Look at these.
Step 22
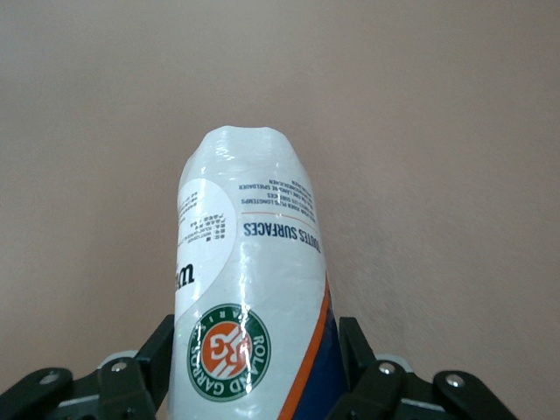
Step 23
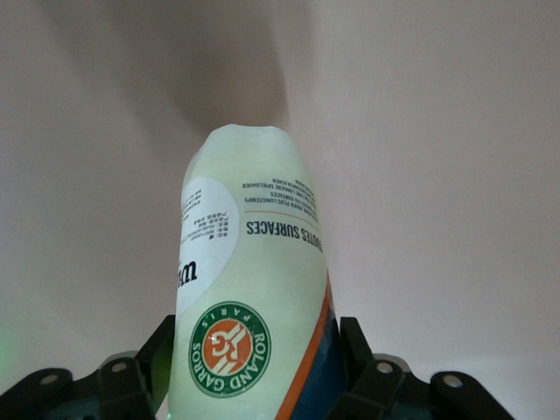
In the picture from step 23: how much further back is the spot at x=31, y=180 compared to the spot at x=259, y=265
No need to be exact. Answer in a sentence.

It's 6 inches farther away.

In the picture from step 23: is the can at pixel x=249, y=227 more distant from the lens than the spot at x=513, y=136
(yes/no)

No

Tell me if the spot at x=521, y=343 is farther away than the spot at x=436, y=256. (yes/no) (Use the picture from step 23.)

Yes

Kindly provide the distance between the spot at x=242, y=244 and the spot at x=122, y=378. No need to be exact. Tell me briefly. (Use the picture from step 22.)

About 2 inches, straight-line.

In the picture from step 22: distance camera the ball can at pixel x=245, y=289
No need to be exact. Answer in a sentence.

I'd say 5 inches.

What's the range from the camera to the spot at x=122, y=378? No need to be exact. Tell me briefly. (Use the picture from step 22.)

Looks like 4 inches.

